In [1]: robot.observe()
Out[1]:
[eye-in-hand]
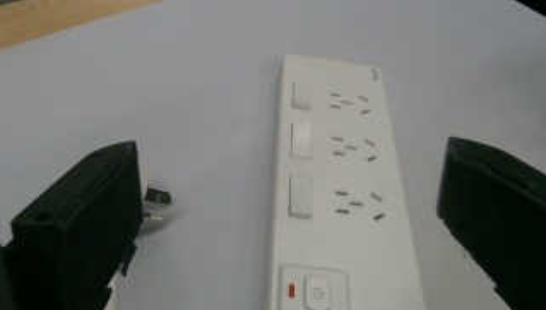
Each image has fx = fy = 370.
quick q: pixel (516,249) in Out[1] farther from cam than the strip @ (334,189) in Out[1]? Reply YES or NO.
NO

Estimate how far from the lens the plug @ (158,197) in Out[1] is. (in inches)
8.6 inches

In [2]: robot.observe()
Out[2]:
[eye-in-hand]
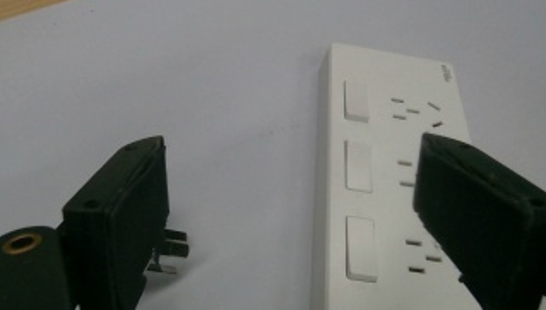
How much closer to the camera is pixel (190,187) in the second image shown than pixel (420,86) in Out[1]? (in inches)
5.9 inches

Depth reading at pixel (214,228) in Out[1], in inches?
9.4 inches

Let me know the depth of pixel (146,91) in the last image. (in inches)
9.1 inches

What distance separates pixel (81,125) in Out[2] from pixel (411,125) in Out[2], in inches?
7.6 inches

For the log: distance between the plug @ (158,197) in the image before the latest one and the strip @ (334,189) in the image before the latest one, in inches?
4.3 inches

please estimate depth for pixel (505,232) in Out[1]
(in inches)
3.0 inches

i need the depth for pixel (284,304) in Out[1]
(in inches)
7.6 inches

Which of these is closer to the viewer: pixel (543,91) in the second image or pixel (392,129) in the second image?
Pixel (392,129) in the second image

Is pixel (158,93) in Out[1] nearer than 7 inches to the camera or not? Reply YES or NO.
NO

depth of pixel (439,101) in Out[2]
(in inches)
9.2 inches

